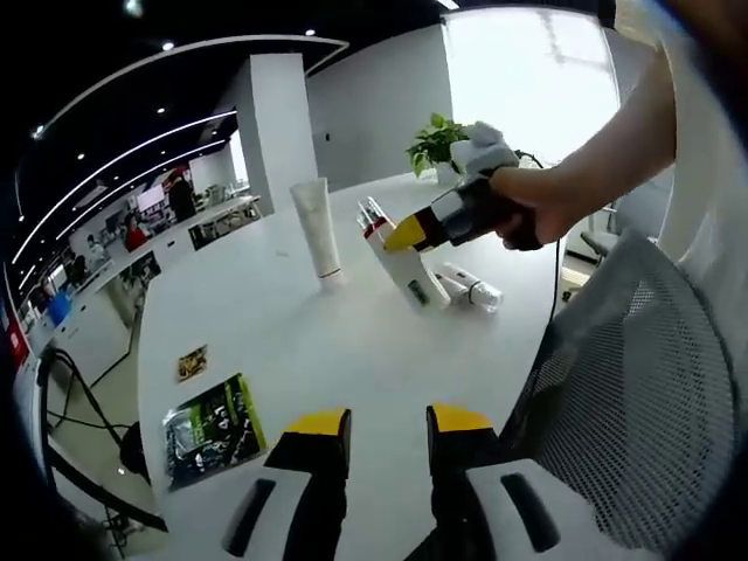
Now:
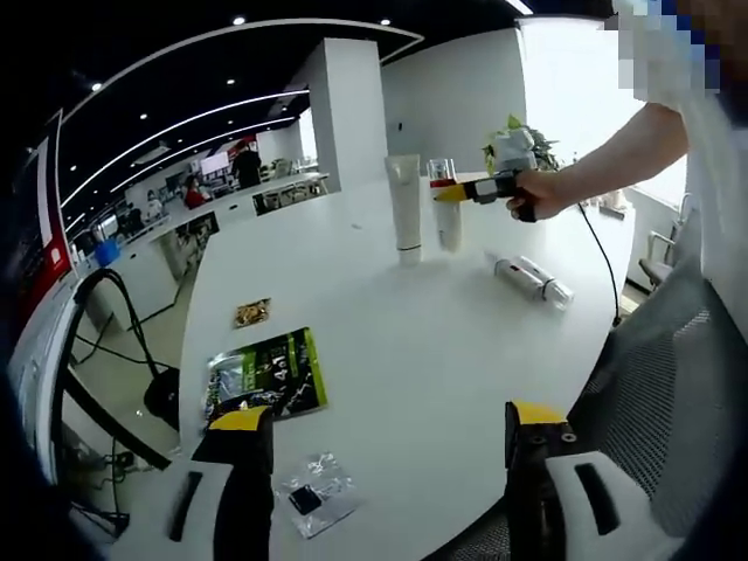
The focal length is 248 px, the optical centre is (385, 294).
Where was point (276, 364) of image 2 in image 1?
[218, 414]
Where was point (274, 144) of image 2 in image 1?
[206, 170]
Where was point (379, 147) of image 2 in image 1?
[307, 162]
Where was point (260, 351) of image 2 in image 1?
[203, 402]
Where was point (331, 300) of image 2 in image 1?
[259, 341]
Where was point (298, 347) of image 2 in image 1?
[235, 395]
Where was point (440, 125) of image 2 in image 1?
[366, 131]
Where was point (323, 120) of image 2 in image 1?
[251, 141]
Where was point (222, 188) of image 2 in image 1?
[160, 223]
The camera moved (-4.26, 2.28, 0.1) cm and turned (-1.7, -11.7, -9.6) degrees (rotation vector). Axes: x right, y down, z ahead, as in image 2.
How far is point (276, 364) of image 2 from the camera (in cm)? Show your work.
Same point in image 1: (218, 414)
Lens distortion: too large to triangulate
Estimated depth: about 25.7 cm
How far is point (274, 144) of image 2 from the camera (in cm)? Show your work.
Same point in image 1: (206, 170)
Lens distortion: too large to triangulate
Estimated depth: about 449.8 cm
